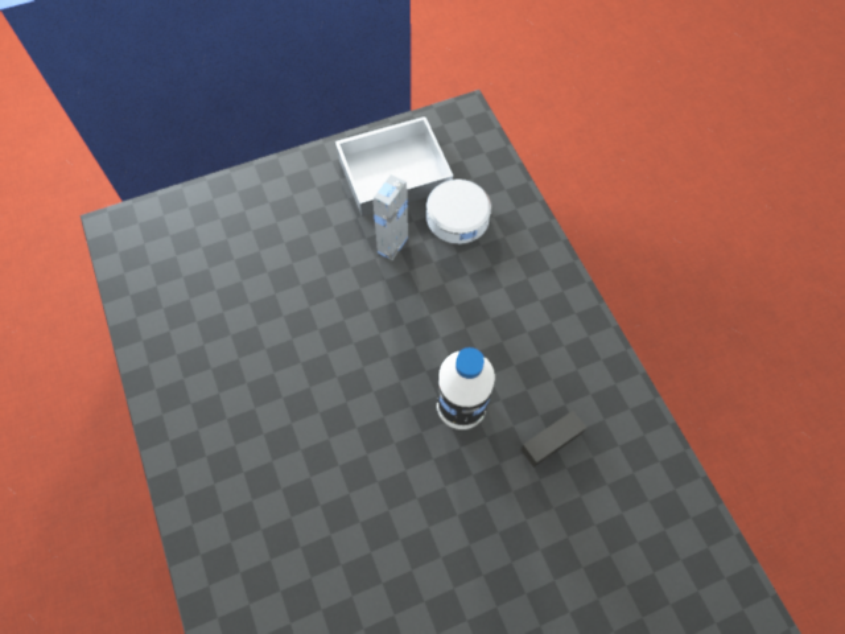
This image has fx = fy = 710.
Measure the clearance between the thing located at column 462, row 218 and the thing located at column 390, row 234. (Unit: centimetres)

3.3 centimeters

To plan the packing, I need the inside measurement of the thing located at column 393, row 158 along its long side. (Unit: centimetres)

12.7 centimeters

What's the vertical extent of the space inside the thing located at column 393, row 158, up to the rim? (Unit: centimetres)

3.0 centimeters

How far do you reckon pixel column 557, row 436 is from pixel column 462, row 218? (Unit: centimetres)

30.9 centimeters

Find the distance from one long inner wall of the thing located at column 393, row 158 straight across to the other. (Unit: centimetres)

10.3 centimeters

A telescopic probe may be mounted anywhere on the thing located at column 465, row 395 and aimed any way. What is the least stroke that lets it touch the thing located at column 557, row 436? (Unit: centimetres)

5.7 centimeters

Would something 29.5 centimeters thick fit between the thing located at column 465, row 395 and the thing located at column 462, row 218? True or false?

false

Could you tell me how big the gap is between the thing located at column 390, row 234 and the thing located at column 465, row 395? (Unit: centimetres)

19.0 centimeters

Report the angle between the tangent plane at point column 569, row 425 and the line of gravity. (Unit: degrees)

90 deg

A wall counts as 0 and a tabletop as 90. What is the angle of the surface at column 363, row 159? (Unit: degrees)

89 deg

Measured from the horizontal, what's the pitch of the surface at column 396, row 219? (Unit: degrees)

90 deg

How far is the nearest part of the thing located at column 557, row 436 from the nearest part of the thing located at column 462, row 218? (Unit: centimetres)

26.7 centimeters

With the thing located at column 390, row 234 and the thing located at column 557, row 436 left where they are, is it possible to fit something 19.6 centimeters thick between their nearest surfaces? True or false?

true

